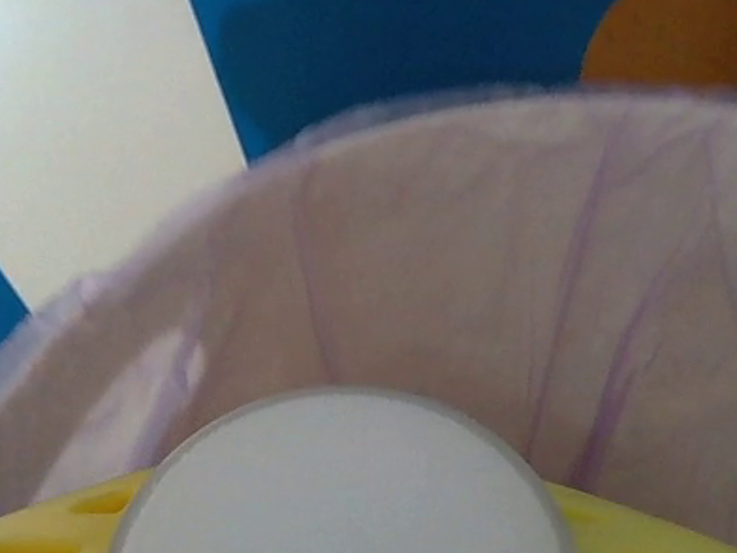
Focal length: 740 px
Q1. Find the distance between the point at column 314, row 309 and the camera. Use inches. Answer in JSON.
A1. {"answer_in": 9.7}

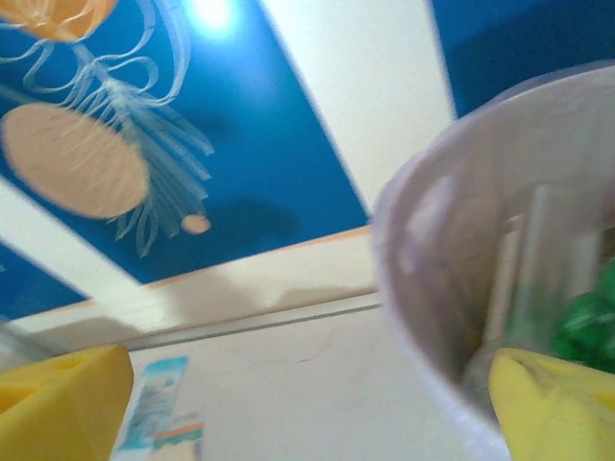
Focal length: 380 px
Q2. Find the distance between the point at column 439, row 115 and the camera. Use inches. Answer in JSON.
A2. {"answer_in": 14.7}

